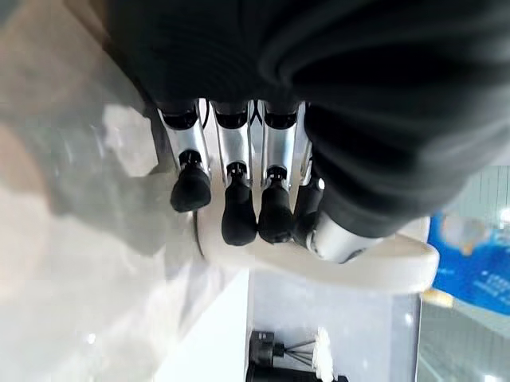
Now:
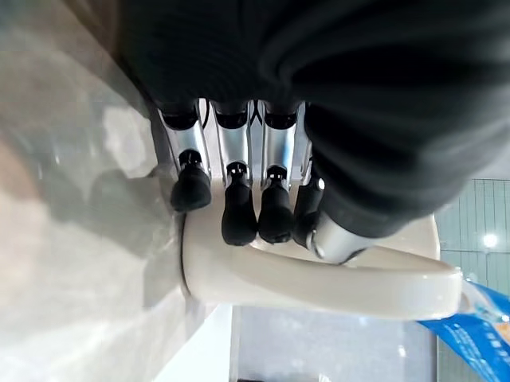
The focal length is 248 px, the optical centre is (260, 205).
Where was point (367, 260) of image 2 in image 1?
hidden
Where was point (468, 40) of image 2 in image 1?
on the gripper
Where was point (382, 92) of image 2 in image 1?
on the gripper
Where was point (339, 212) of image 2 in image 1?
on the gripper
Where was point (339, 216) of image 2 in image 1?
on the gripper
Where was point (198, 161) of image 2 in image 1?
on the gripper
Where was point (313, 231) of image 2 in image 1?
on the gripper
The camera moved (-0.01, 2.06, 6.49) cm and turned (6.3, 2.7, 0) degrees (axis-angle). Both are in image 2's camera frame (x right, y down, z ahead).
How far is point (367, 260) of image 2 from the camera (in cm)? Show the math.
Match in image 1: hidden, so can't triangulate
Depth ≈ 15.5 cm
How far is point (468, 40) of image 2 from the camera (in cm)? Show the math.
Match in image 1: it moves with the camera, so can't triangulate
Depth ≈ 3.7 cm
